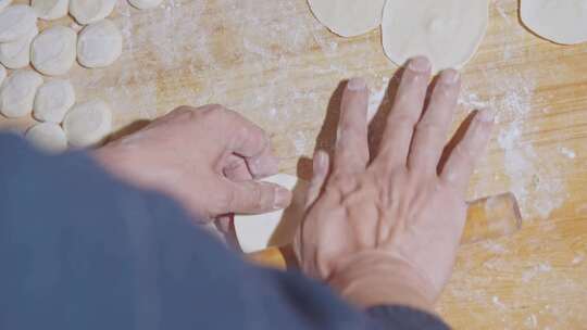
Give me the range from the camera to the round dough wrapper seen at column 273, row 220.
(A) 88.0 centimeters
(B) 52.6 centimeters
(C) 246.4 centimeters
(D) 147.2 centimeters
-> A
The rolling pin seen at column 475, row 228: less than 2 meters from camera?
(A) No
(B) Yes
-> B
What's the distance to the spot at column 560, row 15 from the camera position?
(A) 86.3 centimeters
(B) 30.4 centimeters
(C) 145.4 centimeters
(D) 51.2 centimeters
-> A
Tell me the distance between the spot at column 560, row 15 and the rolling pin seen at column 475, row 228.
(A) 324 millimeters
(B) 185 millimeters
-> B
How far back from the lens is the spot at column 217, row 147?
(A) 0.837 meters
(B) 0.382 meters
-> A
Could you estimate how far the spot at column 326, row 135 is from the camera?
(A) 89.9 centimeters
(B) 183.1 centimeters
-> A
